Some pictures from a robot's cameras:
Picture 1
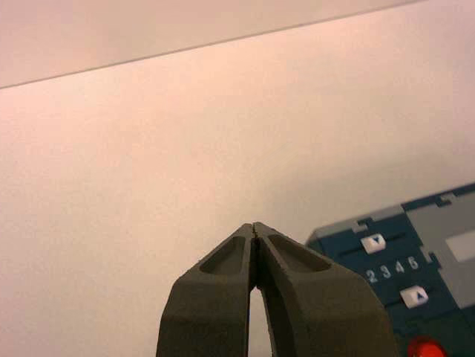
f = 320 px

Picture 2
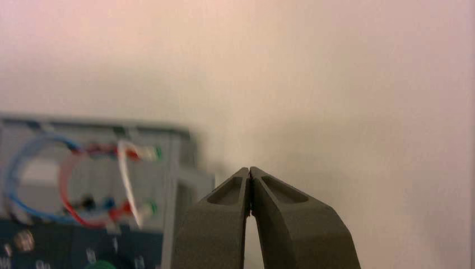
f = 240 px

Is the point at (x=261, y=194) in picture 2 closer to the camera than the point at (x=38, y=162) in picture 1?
Yep
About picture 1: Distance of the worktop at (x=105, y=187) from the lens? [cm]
44.4
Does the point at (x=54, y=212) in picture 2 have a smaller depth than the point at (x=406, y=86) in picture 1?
Yep
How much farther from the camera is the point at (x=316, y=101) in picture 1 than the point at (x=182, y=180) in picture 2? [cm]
25.5
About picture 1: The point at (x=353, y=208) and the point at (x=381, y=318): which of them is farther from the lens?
point at (x=353, y=208)
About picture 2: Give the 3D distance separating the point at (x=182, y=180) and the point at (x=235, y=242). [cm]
20.0
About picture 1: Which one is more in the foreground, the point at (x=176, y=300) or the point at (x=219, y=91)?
point at (x=176, y=300)
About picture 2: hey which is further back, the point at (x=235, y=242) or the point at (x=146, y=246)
point at (x=146, y=246)
